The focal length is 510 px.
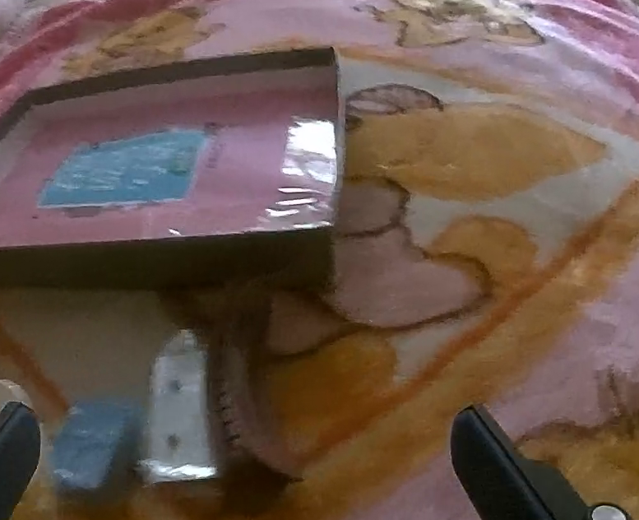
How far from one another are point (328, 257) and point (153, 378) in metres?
0.10

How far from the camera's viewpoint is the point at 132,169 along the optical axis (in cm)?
34.3

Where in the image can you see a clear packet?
(182, 420)

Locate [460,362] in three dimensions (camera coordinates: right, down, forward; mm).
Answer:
(65, 46, 221)

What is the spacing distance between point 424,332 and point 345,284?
0.165 ft

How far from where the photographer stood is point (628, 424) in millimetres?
187

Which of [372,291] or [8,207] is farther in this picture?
[8,207]

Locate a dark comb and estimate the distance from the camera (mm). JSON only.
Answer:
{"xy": [230, 415], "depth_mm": 184}

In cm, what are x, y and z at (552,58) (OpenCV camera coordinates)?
(23.5, -19.6, 43.3)

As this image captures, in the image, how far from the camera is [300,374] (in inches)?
8.83

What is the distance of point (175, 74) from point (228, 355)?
29.6 cm

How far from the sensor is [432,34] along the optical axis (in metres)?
0.48

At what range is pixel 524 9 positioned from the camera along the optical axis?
53.2 cm

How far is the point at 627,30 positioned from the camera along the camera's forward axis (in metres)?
0.49

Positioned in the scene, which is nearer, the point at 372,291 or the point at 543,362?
the point at 543,362

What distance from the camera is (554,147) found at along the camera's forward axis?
331mm

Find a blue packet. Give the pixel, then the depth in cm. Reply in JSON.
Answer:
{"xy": [95, 449], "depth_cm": 17.1}

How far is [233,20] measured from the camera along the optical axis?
0.55 m

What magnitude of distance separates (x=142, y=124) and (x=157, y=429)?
0.946 feet
